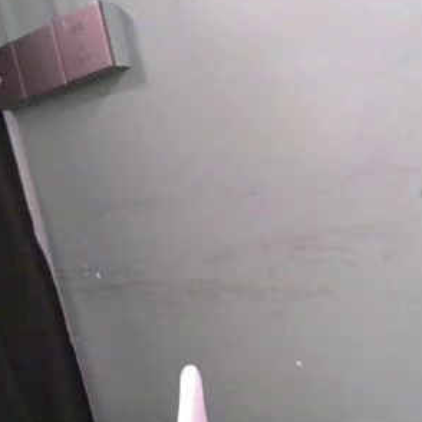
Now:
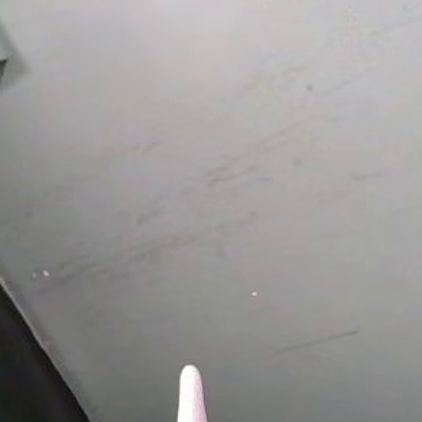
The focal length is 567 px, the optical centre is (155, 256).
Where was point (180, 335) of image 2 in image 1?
[211, 376]
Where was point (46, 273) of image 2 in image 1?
[98, 275]
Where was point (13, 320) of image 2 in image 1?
[52, 310]
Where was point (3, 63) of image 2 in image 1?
[124, 69]
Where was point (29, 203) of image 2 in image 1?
[104, 205]
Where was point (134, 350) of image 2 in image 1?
[160, 375]
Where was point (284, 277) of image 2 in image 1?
[335, 358]
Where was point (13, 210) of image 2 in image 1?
[86, 207]
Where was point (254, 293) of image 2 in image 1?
[299, 363]
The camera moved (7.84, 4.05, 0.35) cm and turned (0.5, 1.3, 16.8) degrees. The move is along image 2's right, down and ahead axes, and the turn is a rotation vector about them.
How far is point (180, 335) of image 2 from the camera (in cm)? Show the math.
Same point in image 1: (211, 376)
Lens distortion: small
With the camera's turn undone = (211, 376) rotated by (-0.5, -1.3, -16.8) degrees = (231, 361)
Disparity in x = 231 - 180 = 51 px
Pixels from centre = 231 - 155 = 76 px
Depth = (focal length * move right - pixels from centre * move ahead) / disparity = (567 * 7.84 - 76 * 0.35) / 51 = (4445.28 - 26.6) / 51 = 4418.68 / 51 = 86.6 cm
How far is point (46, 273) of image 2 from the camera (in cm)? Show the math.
Same point in image 1: (98, 275)
Lens distortion: small
With the camera's turn undone = (98, 275) rotated by (-0.5, -1.3, -16.8) degrees = (94, 298)
Disparity in x = 94 - 46 = 48 px
Pixels from centre = 94 - 155 = -61 px
Depth = (focal length * move right - pixels from centre * move ahead) / disparity = (567 * 7.84 - (-61) * 0.35) / 48 = (4445.28 - (-21.35)) / 48 = 4466.63 / 48 = 93.1 cm
